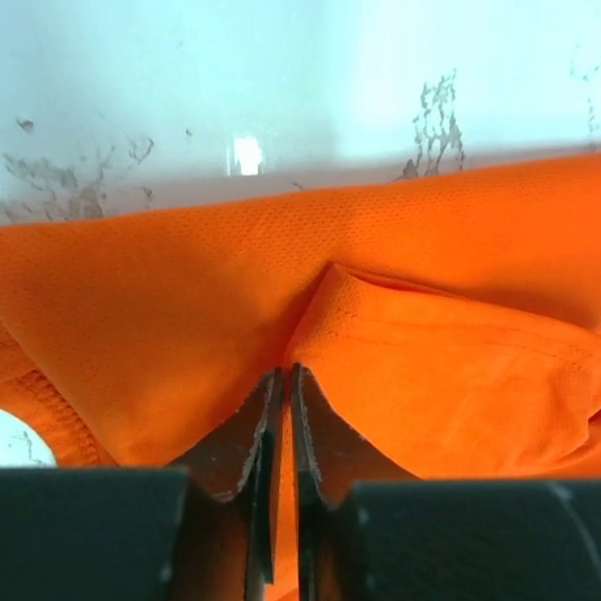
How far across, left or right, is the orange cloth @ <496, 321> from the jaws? Right 73 mm
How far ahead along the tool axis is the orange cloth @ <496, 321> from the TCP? 30 mm
